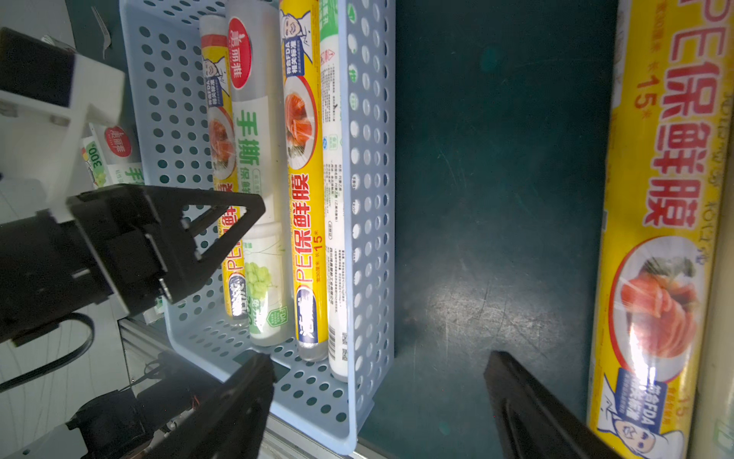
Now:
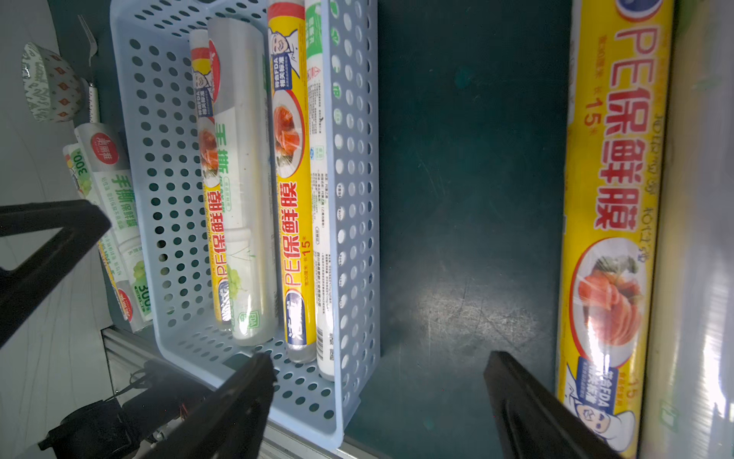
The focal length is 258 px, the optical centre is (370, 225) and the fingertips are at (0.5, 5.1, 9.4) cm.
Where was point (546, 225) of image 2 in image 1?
[580, 221]
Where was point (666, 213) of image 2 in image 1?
[729, 208]
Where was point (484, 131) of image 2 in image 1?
[512, 118]
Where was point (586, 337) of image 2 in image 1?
[628, 347]
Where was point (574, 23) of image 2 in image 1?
out of view
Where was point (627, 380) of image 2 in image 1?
[677, 397]
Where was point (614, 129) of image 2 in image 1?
[672, 111]
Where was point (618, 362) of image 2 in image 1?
[667, 376]
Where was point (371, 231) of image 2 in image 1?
[387, 226]
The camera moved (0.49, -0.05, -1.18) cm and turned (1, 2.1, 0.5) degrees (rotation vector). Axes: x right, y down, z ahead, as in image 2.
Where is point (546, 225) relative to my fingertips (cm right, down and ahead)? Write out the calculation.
In image 1: (580, 221)
Lens distortion: small
With the camera's turn undone = (580, 221) rotated by (-1, -2.1, -0.5) degrees = (565, 224)
Disparity in x = 565 - 546 = 19 px
Pixels from centre = 565 - 370 = 195 px
Depth = (focal length * move right - pixels from centre * move ahead) / disparity = (258 * 0.49 - 195 * (-1.18)) / 19 = (126.42 - (-230.1)) / 19 = 356.52 / 19 = 18.8 cm
Right of the camera = (x - centre x) * depth / focal length = (546 - 370) * 18.8 / 258 = 12.8 cm
Down from the camera = (y - centre y) * depth / focal length = (225 - 225) * 18.8 / 258 = 0.0 cm
From the fingertips = (right, down, depth) - fingertips = (12.8, 0.0, 18.8) - (0.5, 5.1, 9.4) = (12.3, -5.1, 9.4) cm
Between the fingers? no
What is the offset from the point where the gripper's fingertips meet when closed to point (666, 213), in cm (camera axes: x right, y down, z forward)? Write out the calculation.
In image 1: (729, 208)
Lens distortion: small
With the camera's turn undone = (729, 208) rotated by (-1, -2.1, -0.5) degrees = (702, 210)
Disparity in x = 702 - 666 = 36 px
Pixels from centre = 702 - 370 = 332 px
Depth = (focal length * move right - pixels from centre * move ahead) / disparity = (258 * 0.49 - 332 * (-1.18)) / 36 = (126.42 - (-391.76)) / 36 = 518.18 / 36 = 14.4 cm
Right of the camera = (x - centre x) * depth / focal length = (666 - 370) * 14.4 / 258 = 16.5 cm
Down from the camera = (y - centre y) * depth / focal length = (213 - 225) * 14.4 / 258 = -0.7 cm
From the fingertips = (right, down, depth) - fingertips = (16.5, -0.7, 14.4) - (0.5, 5.1, 9.4) = (16.0, -5.8, 5.0) cm
Between the fingers? no
